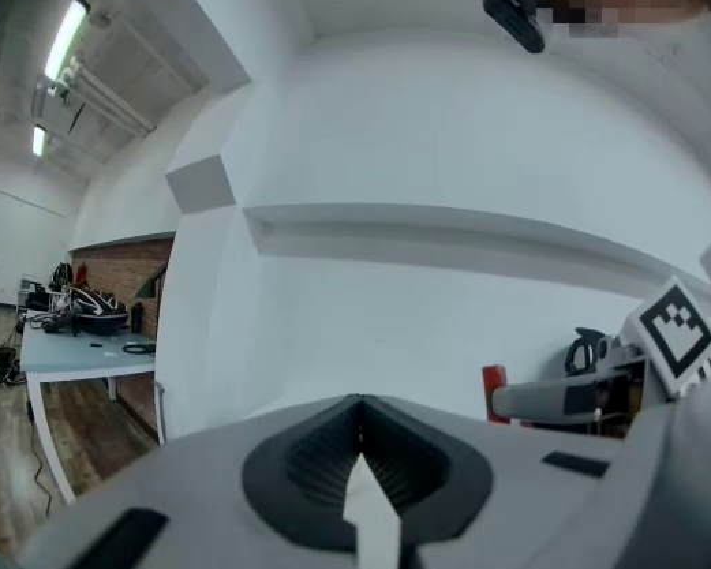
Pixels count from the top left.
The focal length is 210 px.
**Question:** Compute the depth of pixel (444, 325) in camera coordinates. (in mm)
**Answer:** around 654 millimetres

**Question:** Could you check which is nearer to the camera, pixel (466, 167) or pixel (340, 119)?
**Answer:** pixel (466, 167)

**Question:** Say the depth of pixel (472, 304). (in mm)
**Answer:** around 645 millimetres

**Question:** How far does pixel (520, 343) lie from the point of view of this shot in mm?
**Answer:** around 584 millimetres

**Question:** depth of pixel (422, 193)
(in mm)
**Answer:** around 591 millimetres

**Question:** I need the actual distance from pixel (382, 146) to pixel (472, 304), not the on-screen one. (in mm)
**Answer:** around 640 millimetres

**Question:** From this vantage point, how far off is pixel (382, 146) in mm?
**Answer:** around 655 millimetres

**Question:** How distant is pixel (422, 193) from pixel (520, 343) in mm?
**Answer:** around 615 millimetres

